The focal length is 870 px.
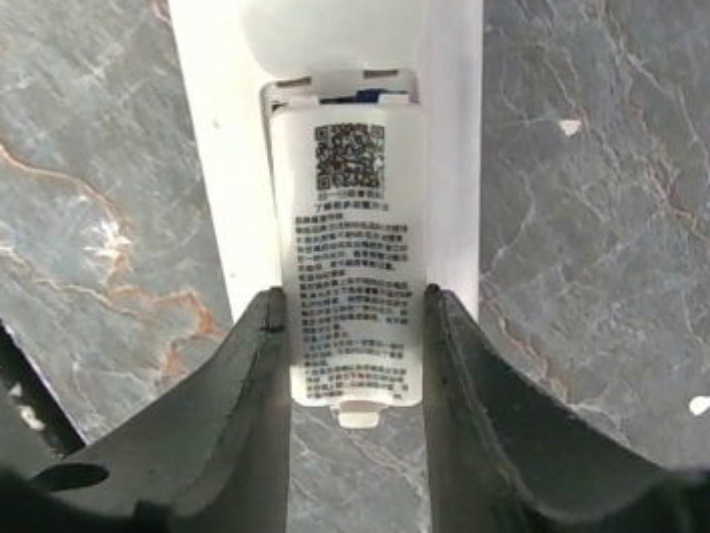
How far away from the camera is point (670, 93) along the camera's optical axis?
165 mm

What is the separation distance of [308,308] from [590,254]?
0.07 metres

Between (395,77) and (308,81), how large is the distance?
13 millimetres

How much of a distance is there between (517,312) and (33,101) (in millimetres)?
112

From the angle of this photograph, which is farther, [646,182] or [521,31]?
[646,182]

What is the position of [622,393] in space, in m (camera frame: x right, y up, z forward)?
(0.068, -0.032, 0.220)

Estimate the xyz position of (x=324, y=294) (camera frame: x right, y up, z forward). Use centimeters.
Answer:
(-0.5, -0.5, 15.0)

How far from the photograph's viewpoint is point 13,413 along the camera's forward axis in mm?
203

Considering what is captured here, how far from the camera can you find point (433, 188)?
0.15 meters

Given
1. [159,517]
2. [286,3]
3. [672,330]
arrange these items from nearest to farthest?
[159,517], [286,3], [672,330]

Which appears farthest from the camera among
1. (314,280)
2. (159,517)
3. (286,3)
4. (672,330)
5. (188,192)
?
(672,330)

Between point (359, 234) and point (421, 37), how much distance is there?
0.03 meters

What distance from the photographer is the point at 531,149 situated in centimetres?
17.1

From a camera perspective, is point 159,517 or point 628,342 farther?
point 628,342

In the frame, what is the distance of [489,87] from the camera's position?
0.16m

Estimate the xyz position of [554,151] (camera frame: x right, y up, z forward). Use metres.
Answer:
(0.040, 0.023, 0.171)

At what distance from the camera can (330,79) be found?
12.9cm

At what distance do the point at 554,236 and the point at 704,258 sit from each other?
0.04 meters

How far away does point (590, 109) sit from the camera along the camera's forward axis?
0.544ft

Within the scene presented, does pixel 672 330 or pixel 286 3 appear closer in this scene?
pixel 286 3

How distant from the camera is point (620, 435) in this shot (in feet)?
0.76

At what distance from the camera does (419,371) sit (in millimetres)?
158

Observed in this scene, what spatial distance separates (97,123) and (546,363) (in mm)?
118
